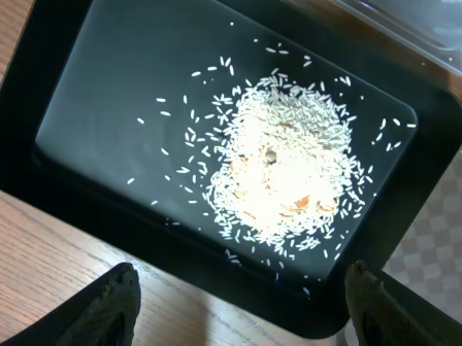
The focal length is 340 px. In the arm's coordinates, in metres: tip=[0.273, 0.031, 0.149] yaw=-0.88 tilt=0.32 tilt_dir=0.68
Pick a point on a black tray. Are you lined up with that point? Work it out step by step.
Black tray: pixel (66, 144)
Where the gripper would land: (238, 177)
Gap right in the image ≈ -0.129 m
Gap up in the image ≈ 0.023 m
Image right, in the arm's axes = (cos(yaw), sin(yaw)) = (cos(-0.88), sin(-0.88)) = (0.637, -0.771)
Image up, in the arm's axes = (-sin(yaw), cos(yaw)) = (0.771, 0.637)
Move = gap right × image right + gap up × image up = -0.129 × (0.637, -0.771) + 0.023 × (0.771, 0.637) = (-0.064, 0.114) m
Target = tip + move = (0.273, 0.031) + (-0.064, 0.114) = (0.209, 0.145) m
Length of the move = √((-0.064)² + 0.114²) = 0.131 m
Lined up (within 0.02 m)? 0.131 ≥ 0.02, so no
